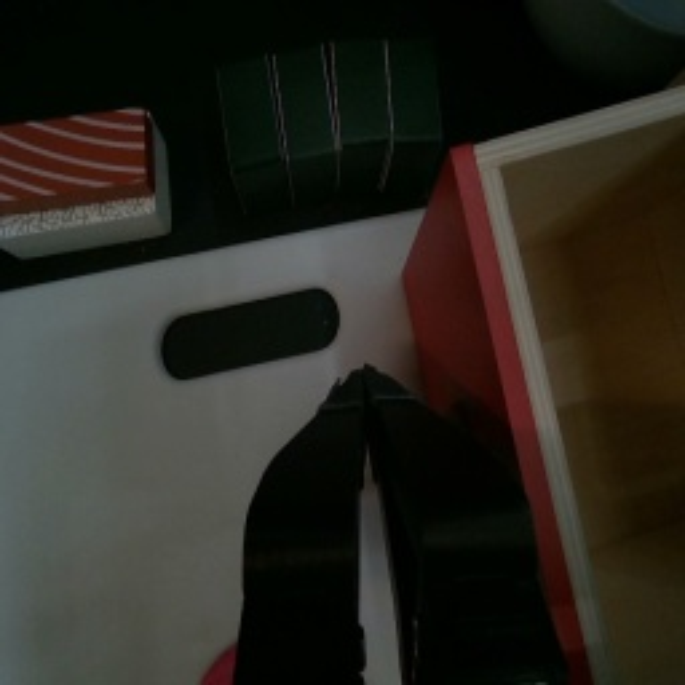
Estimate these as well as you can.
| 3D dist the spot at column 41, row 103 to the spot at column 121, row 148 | 6.8 cm |
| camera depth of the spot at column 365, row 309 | 19.0 cm |
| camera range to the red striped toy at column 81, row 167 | 16.2 cm |
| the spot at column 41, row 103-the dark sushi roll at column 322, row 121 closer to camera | The dark sushi roll at column 322, row 121 |
